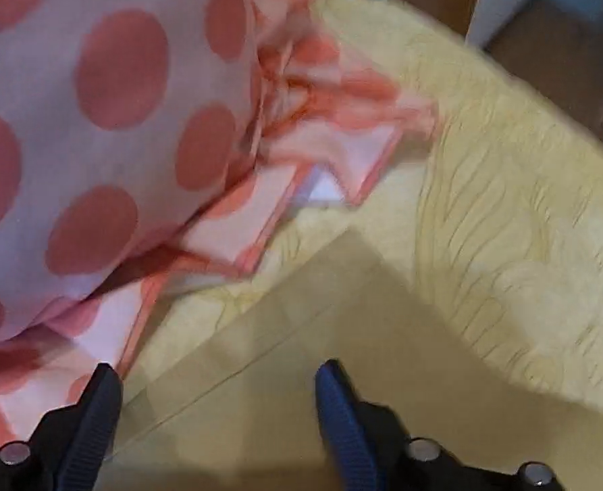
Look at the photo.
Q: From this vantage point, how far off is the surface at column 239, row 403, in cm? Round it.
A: Looks like 12 cm.
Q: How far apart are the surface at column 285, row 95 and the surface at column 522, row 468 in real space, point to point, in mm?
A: Somewhere around 159 mm.
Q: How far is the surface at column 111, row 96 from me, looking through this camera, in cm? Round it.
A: Looks like 9 cm.
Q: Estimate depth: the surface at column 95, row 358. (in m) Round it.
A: Its depth is about 0.11 m.
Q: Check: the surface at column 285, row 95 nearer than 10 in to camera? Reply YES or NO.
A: YES
